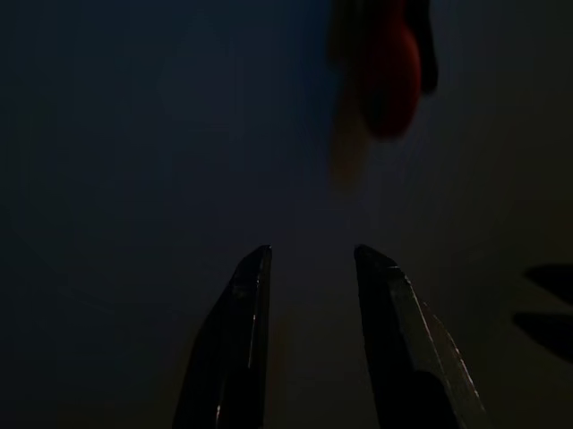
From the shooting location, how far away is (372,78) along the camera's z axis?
12.8 cm

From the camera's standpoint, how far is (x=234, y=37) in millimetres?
130

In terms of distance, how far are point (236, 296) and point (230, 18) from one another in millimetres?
100

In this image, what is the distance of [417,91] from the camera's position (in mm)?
123

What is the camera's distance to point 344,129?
0.163m

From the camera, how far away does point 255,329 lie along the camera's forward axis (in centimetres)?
7.6

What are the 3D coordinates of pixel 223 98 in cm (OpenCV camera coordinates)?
(-2.4, -4.4, 13.6)

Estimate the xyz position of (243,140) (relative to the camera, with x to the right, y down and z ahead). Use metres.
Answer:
(-0.017, -0.029, 0.145)

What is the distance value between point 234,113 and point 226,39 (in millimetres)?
26

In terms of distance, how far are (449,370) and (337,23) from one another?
133 millimetres

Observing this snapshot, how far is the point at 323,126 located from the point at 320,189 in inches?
1.14

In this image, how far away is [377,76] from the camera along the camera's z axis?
126 mm

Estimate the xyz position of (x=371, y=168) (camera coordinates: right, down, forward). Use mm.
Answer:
(41, -22, 176)

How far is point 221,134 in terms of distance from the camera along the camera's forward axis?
0.140 metres

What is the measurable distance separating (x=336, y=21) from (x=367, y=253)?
9.8 centimetres

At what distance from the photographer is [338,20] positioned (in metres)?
0.145

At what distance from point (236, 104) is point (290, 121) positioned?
0.080 feet

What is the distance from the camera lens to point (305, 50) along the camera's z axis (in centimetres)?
14.3
